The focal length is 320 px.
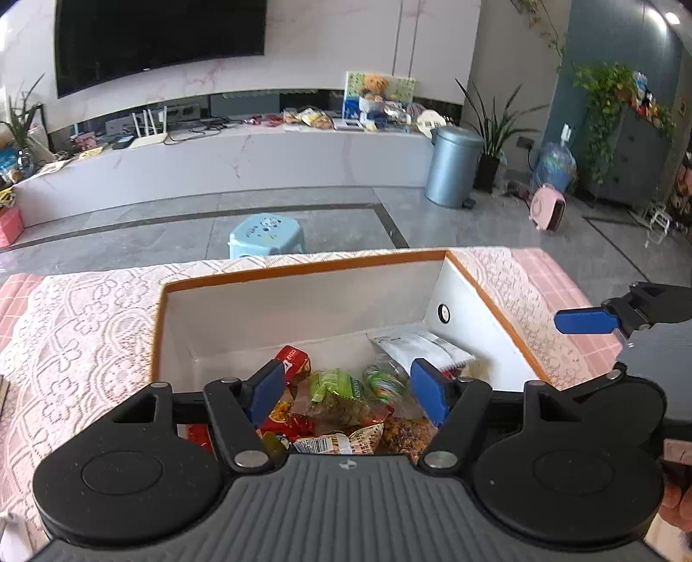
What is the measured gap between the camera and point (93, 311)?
355mm

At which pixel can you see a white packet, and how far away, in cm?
(414, 346), 30.6 cm

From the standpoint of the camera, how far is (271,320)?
319mm

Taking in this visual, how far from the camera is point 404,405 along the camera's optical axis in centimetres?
29.8

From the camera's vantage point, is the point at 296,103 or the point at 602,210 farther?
the point at 602,210

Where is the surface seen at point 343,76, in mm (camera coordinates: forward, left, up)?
(1429, 20, 1114)

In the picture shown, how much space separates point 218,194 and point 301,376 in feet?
4.650

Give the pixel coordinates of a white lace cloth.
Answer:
(87, 328)

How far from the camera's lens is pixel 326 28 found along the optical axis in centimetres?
122.2

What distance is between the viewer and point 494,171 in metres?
1.740

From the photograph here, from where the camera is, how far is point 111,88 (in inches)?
43.42

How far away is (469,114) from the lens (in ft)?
5.515

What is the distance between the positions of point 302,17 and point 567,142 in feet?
6.269

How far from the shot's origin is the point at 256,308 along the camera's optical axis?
302 millimetres

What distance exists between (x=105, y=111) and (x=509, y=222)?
228.8cm

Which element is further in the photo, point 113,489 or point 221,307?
point 221,307

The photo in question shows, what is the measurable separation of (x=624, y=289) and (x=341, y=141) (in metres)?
1.650

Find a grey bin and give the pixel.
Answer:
(452, 166)

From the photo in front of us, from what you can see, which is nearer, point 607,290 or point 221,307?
point 221,307

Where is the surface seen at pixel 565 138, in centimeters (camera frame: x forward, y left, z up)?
(171.6, -154.7, 106.1)

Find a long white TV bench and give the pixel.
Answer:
[216,159]

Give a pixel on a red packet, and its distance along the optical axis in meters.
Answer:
(294, 359), 0.316 meters

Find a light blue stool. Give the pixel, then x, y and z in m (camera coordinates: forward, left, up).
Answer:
[266,235], at (0.969, 0.251, 0.164)
